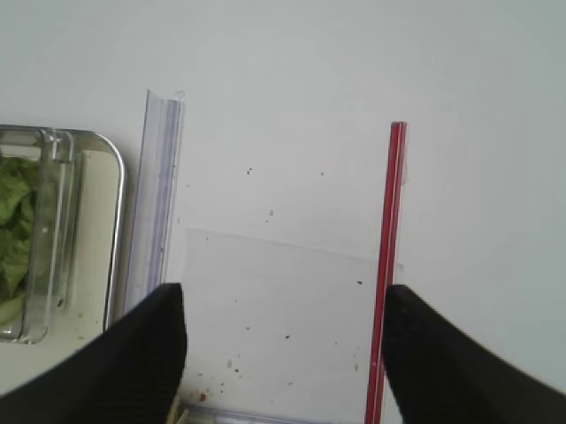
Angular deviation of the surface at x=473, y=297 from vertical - 90 degrees
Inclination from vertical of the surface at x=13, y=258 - 81 degrees
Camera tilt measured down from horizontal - 84 degrees
